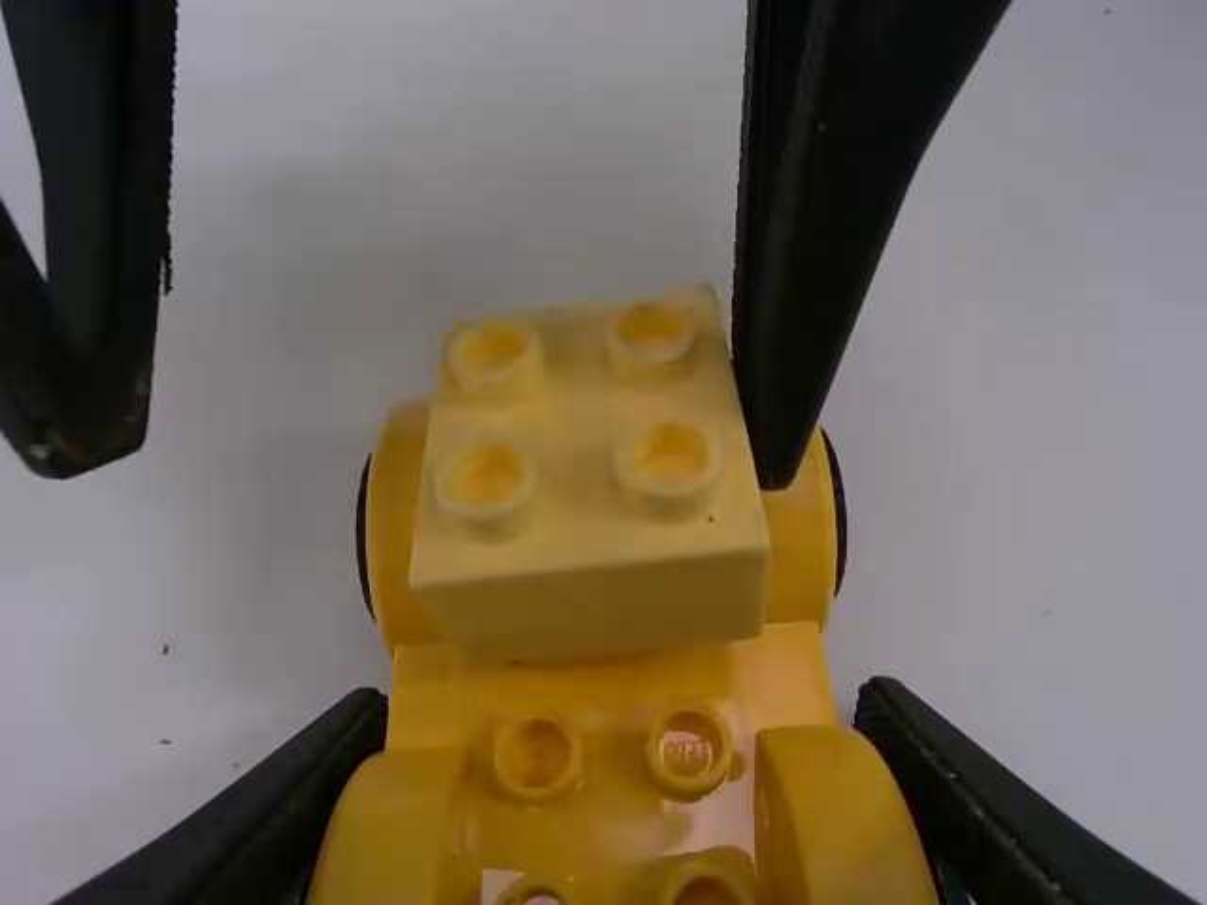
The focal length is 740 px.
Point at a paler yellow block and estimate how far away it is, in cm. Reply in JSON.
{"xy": [589, 464], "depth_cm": 7.0}
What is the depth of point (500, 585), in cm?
6.6
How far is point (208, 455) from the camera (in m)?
0.125
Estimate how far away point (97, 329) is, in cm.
7.7
